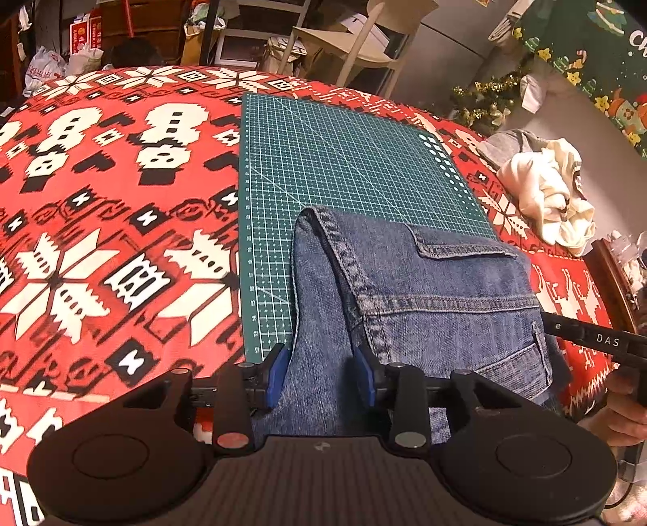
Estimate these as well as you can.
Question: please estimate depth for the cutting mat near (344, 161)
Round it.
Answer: 30 cm.

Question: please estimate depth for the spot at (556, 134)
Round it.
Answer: 98 cm.

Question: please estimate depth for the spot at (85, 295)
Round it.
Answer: 15 cm.

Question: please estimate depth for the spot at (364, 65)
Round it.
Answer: 88 cm.

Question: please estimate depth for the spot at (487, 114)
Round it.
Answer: 122 cm.

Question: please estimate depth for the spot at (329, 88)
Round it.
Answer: 41 cm.

